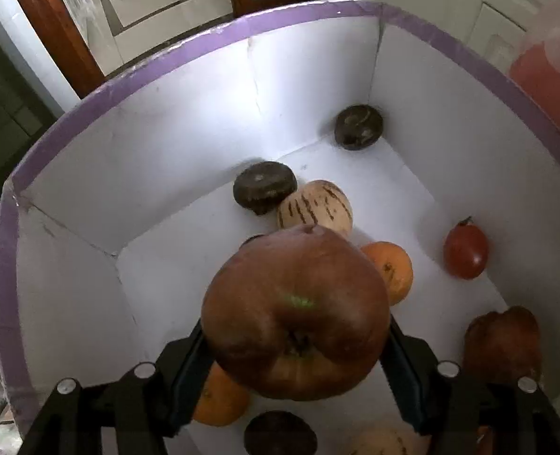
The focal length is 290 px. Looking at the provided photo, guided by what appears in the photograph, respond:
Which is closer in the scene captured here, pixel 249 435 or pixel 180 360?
pixel 180 360

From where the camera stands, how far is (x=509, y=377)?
105 millimetres

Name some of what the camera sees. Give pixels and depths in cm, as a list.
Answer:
- tomato (463, 251): 15.8 cm
- large brown-red apple (294, 312): 6.9 cm

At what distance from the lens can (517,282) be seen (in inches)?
5.65

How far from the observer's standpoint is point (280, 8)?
4.84 inches

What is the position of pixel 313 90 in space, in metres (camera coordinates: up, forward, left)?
(0.093, 0.180, -0.021)

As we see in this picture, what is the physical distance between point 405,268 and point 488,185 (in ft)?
0.243

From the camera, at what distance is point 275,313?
0.227 ft

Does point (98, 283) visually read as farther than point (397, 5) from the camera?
No

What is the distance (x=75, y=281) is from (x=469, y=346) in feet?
0.766

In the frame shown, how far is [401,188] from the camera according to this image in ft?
0.661

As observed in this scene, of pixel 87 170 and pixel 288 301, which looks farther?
pixel 87 170

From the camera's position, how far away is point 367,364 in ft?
0.245

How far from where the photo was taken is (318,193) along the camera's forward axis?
15.9cm

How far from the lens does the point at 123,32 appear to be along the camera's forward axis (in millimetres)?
1185

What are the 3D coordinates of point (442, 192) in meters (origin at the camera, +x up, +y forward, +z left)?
(0.026, 0.185, -0.116)

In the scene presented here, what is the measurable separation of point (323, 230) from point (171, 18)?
1656 millimetres

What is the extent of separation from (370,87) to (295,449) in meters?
0.241
